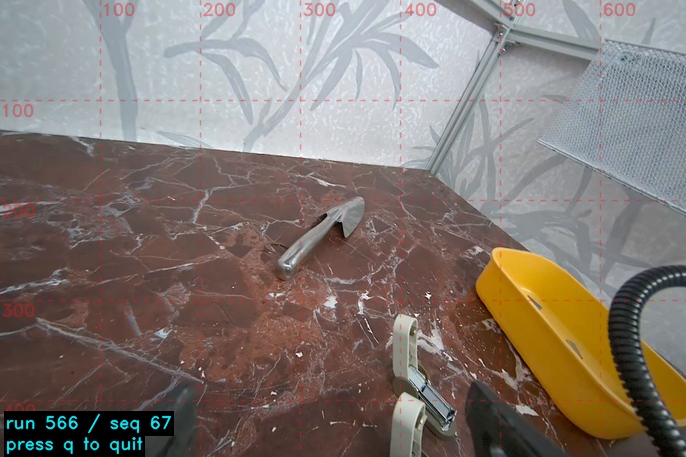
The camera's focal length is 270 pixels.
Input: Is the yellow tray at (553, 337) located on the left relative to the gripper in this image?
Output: no
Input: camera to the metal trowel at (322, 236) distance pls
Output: 37.7 cm
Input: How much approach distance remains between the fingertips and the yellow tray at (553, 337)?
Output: 17.3 cm
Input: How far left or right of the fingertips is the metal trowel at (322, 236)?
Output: left by 0.7 cm
